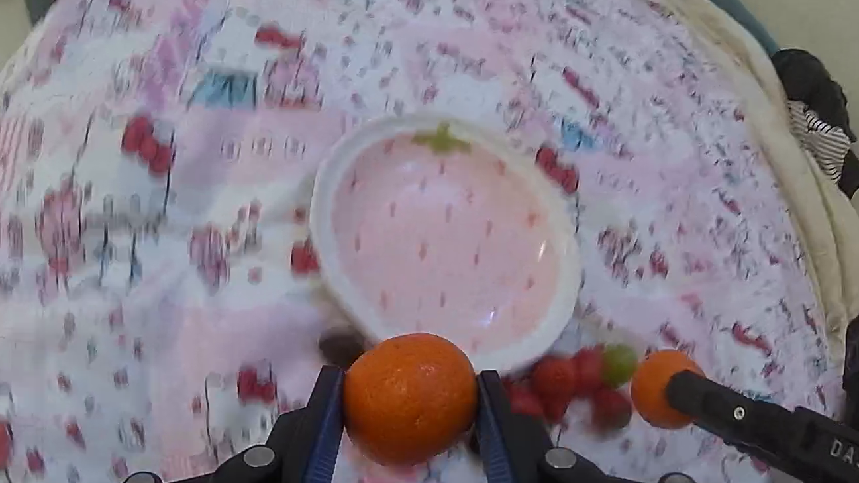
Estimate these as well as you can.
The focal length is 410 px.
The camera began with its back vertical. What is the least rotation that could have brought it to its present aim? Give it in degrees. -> 57
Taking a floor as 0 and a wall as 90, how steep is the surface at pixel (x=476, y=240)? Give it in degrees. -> 1
